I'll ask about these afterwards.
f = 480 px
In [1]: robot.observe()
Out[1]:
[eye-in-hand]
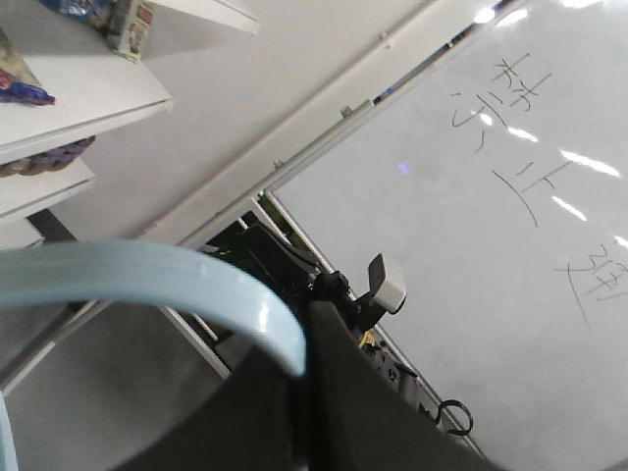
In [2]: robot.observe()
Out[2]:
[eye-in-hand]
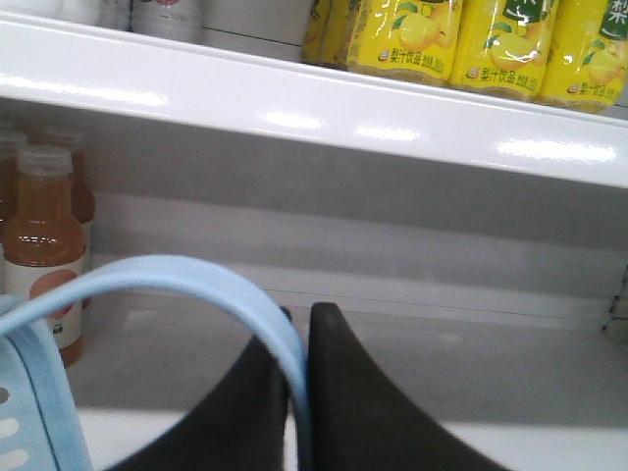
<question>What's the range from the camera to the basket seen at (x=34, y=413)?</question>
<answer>approximately 17.0 centimetres</answer>
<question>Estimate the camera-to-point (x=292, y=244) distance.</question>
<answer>approximately 59.9 centimetres</answer>
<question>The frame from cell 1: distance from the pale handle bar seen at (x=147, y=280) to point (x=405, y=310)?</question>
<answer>approximately 115.9 centimetres</answer>
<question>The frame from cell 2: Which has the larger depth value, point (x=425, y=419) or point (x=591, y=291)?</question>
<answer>point (x=591, y=291)</answer>
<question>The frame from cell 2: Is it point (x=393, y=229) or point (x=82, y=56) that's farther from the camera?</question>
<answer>point (x=393, y=229)</answer>
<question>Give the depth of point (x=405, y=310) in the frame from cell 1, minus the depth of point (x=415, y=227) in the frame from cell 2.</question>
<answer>56.5 centimetres</answer>
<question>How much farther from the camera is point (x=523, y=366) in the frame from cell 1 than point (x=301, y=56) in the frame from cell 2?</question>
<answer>66.6 centimetres</answer>
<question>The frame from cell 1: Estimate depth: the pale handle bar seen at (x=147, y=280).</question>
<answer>approximately 7.5 centimetres</answer>
